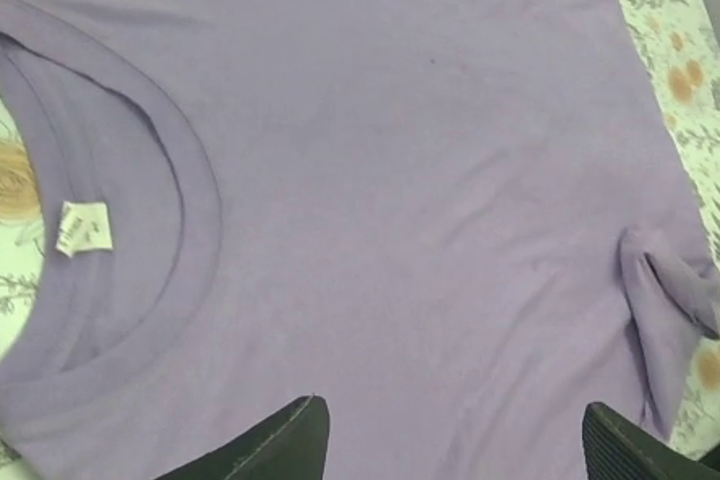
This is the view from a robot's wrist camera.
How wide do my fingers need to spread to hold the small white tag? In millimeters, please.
23 millimeters
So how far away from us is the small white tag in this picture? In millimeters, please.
313 millimeters
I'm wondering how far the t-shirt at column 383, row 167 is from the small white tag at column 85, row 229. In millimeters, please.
189 millimeters
